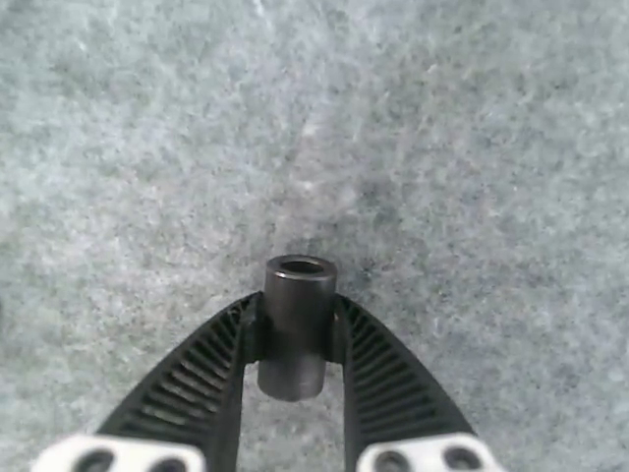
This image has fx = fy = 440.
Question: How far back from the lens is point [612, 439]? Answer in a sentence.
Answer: Its depth is about 13.8 centimeters.

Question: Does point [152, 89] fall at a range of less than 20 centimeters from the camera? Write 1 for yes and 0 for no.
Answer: 1

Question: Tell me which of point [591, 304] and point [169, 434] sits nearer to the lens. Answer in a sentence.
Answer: Point [169, 434] is nearer the lens.

